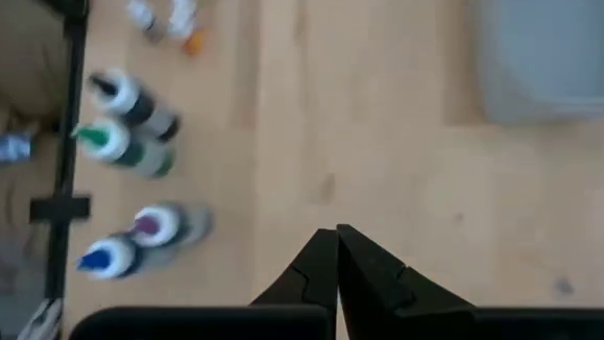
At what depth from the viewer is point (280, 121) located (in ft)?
1.113

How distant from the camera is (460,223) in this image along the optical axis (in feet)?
1.049

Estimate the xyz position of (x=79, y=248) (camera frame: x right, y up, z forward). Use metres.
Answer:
(-0.219, -0.078, 0.327)

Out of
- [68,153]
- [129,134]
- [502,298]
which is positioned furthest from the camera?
[68,153]

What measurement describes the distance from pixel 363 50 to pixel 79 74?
297 millimetres

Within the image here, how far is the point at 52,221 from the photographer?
32.8cm

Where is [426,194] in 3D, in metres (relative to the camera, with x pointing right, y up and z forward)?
(0.120, -0.024, 0.325)

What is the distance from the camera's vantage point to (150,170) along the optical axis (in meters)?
0.297

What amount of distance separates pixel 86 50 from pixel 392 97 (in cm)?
32.4

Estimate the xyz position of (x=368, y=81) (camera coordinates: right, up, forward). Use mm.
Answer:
(67, 89, 342)

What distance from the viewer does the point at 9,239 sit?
537 millimetres

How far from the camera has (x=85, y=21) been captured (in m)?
0.357

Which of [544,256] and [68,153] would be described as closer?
[544,256]

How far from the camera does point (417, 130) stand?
0.334 meters

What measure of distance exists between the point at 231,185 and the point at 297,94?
0.113 m

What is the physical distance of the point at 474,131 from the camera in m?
0.332

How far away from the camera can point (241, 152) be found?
336mm

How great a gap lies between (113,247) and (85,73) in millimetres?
219

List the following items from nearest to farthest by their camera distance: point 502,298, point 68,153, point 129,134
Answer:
point 129,134 < point 502,298 < point 68,153

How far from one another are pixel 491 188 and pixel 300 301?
1.059 feet

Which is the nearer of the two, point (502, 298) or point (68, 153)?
point (502, 298)

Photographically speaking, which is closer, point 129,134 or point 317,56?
point 129,134

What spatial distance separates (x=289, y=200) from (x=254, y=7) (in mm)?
207
